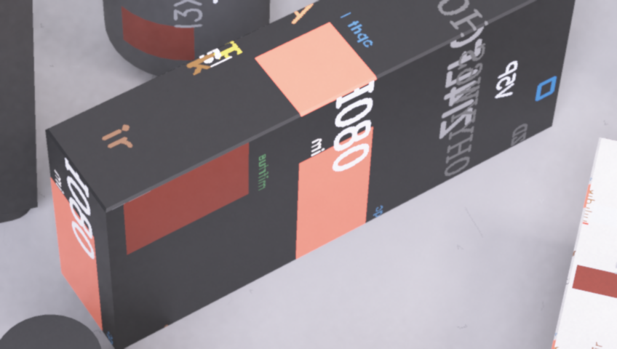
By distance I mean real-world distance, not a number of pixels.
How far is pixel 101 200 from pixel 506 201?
0.17m

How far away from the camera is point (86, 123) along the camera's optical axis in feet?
2.28

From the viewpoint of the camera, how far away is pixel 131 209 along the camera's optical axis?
26.85 inches

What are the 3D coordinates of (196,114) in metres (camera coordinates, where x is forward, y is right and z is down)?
(0.698, -0.036, -0.019)

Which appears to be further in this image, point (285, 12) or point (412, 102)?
point (285, 12)

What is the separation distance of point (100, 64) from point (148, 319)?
123 mm

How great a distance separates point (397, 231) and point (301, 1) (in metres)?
0.11

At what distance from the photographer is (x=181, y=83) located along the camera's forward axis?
706 mm

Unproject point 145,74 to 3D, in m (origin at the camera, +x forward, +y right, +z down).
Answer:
(0.814, -0.060, -0.037)

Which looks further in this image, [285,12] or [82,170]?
[285,12]

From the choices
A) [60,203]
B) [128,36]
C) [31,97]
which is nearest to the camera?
[31,97]

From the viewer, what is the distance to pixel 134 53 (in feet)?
2.63

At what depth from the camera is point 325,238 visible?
0.77 meters

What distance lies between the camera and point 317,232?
759 mm

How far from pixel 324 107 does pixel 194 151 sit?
0.05 meters

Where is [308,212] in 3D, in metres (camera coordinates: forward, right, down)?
(0.746, 0.000, 0.013)

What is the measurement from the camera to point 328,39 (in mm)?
719

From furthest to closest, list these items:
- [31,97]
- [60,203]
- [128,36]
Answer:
1. [128,36]
2. [60,203]
3. [31,97]

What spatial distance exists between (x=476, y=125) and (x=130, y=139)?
0.14 metres

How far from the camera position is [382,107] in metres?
0.72

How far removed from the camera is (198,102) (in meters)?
0.70

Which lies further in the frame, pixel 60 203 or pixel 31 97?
pixel 60 203

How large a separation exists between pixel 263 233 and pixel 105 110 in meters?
0.07
